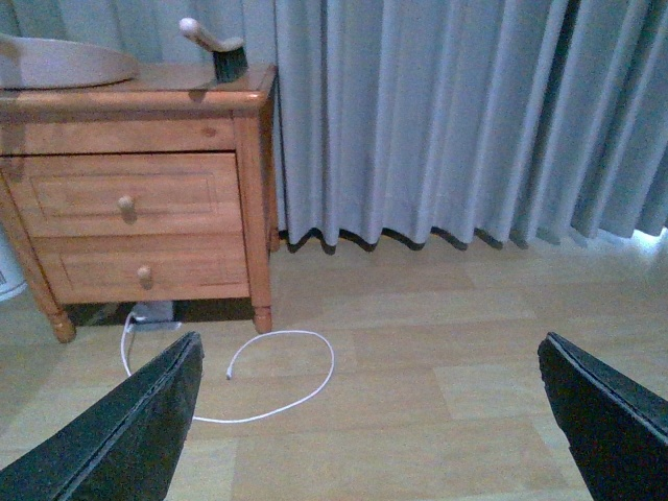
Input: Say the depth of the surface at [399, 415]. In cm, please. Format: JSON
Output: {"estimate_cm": 73.9}
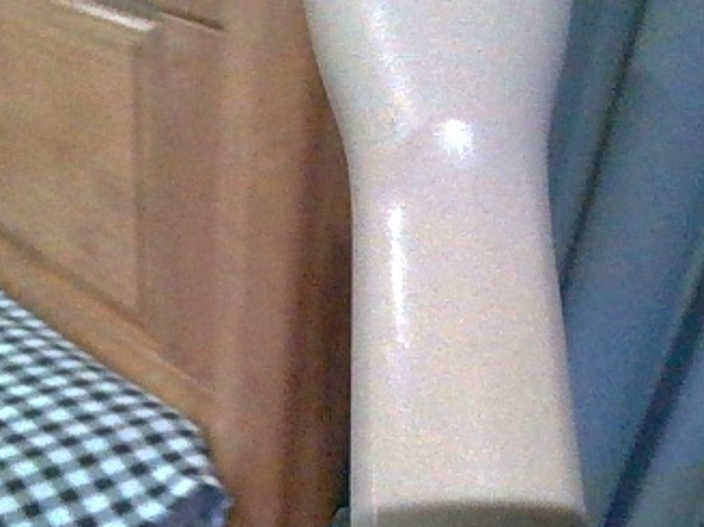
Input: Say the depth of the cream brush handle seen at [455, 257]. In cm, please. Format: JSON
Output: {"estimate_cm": 8.6}
